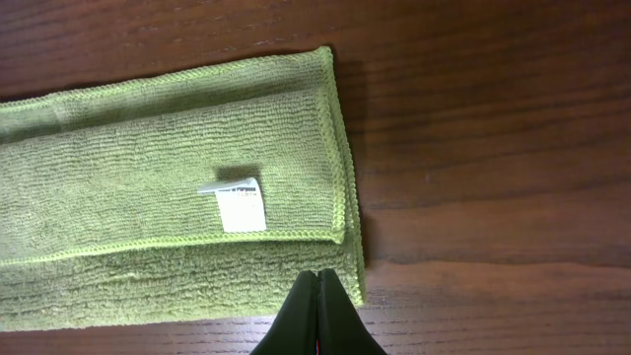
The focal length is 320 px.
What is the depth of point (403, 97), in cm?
13.9
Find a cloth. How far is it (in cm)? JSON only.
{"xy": [121, 255], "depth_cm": 16.5}
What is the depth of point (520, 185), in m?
0.13
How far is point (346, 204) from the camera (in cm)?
14.0
